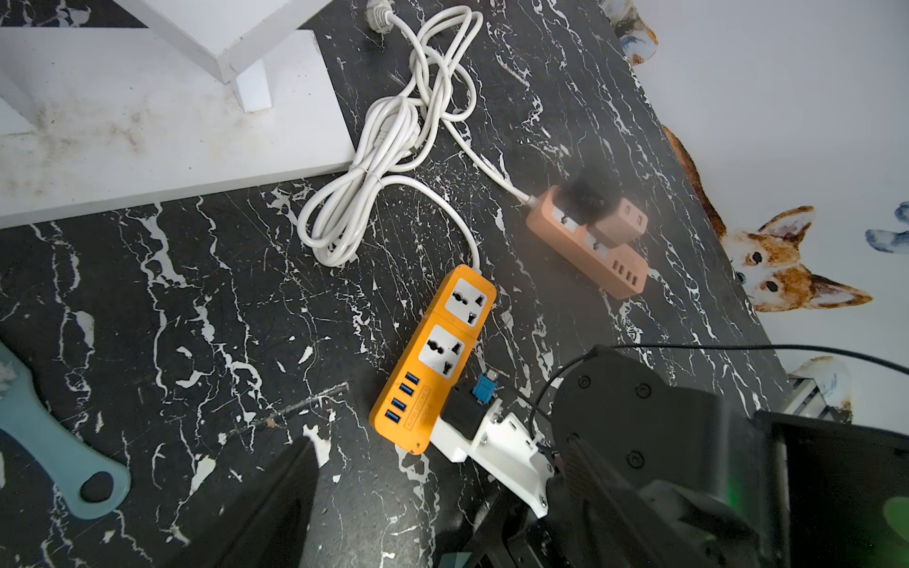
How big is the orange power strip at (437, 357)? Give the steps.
Physical span ~ 15.4 cm
Endpoints: (392, 441), (482, 276)
Apparent span = sqrt((482 - 392)**2 + (441 - 276)**2) = 188 px
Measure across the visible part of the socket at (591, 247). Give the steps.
Physical span ~ 16.1 cm
Endpoints: (537, 203), (642, 289)
Apparent span = sqrt((642 - 537)**2 + (289 - 203)**2) = 136 px
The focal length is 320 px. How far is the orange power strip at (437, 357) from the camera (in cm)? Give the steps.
Distance = focal length * physical span / apparent span = 320 * 15.4 / 188 = 26.2 cm
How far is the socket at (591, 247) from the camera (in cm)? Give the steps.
Distance = focal length * physical span / apparent span = 320 * 16.1 / 136 = 37.9 cm
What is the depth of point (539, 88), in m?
0.453
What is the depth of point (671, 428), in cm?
12.8
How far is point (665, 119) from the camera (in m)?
0.572
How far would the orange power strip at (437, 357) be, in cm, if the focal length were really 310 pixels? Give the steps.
Distance = focal length * physical span / apparent span = 310 * 15.4 / 188 = 25.4 cm
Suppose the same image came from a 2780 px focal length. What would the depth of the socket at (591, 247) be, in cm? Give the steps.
Distance = focal length * physical span / apparent span = 2780 * 16.1 / 136 = 329.1 cm
